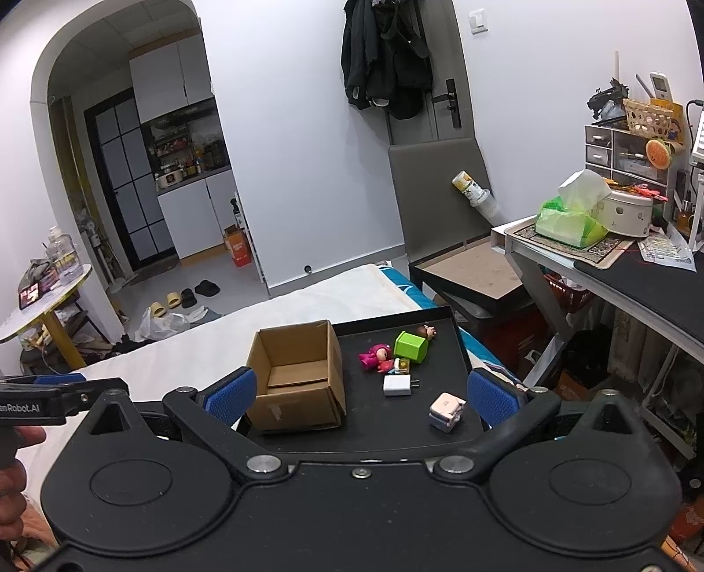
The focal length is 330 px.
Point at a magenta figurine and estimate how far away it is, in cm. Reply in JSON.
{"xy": [377, 354], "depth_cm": 62.8}
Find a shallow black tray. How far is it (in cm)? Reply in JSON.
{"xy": [382, 427], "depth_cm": 50.7}
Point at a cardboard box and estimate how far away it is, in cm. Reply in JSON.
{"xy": [297, 362], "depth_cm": 66.5}
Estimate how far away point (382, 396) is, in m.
0.569
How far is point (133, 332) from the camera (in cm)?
184.6
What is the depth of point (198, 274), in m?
2.486
